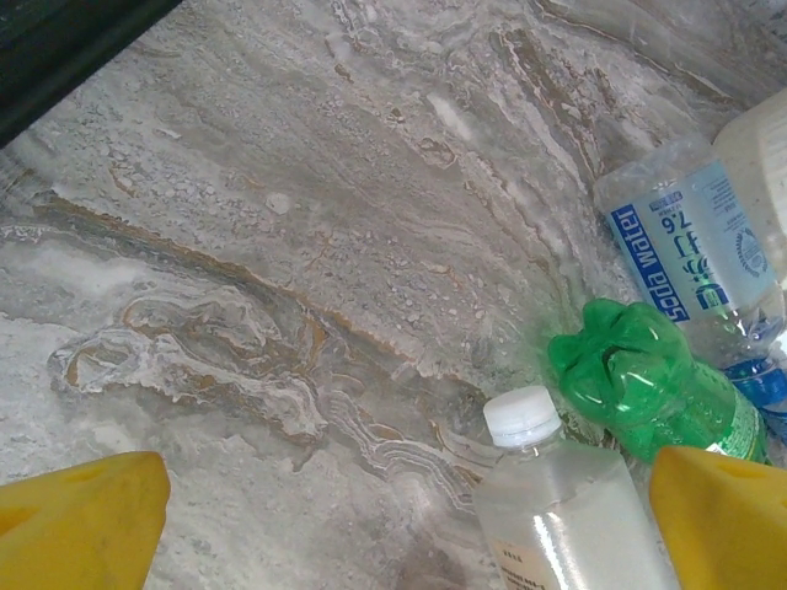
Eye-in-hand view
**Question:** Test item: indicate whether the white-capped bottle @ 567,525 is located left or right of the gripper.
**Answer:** Right

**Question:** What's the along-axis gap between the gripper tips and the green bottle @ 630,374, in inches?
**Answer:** 4.3 in

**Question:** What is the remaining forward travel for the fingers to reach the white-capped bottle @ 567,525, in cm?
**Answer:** 5.7 cm

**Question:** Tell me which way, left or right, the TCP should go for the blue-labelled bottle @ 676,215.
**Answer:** Right

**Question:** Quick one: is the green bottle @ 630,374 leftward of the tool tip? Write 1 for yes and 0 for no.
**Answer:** 0

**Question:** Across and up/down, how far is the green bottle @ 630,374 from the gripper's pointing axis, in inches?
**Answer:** Right: 3.9 in, down: 2.0 in

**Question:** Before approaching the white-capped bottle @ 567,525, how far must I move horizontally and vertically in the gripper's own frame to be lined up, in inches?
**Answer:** Right: 2.4 in, down: 3.3 in

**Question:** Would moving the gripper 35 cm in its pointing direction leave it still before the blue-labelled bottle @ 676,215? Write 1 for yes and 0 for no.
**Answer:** 0

